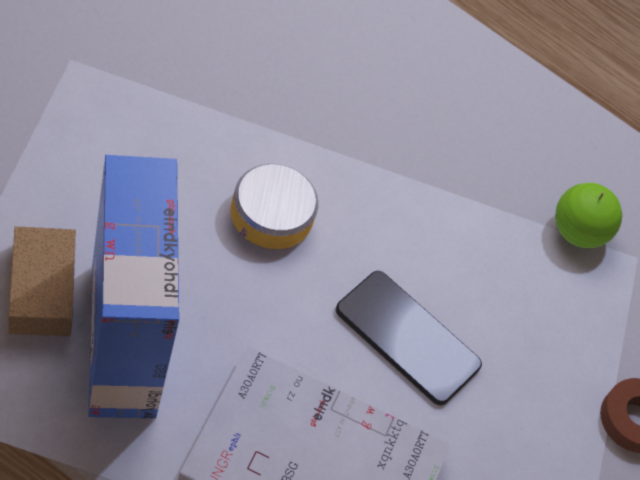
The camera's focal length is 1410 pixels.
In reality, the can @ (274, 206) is 0.08 meters wide.
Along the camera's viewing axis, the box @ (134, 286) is 1.13 meters out.
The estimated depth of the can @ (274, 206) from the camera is 1.38 meters.
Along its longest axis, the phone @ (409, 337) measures 0.14 meters.
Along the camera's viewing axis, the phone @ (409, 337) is 1.37 meters out.
